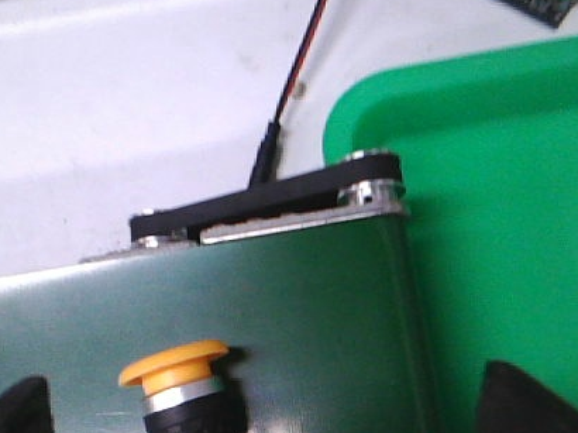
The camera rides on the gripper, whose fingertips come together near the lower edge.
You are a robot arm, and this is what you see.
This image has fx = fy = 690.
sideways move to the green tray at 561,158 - Right: 13.3 centimeters
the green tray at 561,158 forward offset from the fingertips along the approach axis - 21.4 centimeters
